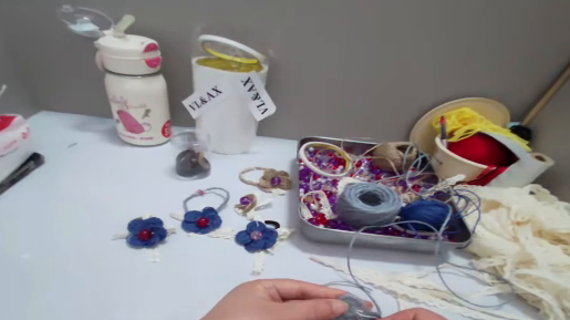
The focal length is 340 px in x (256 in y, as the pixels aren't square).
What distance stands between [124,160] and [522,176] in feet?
1.74

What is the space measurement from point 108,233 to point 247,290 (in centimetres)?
20.6

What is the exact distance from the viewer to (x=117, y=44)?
469 millimetres

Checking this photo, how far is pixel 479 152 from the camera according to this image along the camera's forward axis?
53.3cm

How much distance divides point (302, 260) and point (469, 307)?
0.599ft

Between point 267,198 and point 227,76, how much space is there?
21.6 cm

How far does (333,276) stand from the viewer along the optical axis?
1.122 ft

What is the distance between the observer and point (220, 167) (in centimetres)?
52.3

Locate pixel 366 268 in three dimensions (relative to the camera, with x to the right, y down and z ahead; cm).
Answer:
(9.2, 16.0, 36.6)

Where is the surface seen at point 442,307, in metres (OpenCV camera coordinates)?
(0.162, 0.197, 0.324)

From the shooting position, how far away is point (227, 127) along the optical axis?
1.785 ft

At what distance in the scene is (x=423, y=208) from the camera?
0.40 m

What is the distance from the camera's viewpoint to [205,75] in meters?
0.50

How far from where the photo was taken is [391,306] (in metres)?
0.32

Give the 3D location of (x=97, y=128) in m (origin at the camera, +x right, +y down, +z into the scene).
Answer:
(-0.308, -0.067, 0.582)

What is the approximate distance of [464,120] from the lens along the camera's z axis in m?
0.57

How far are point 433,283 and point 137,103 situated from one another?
481 millimetres

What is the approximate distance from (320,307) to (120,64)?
45.0 centimetres
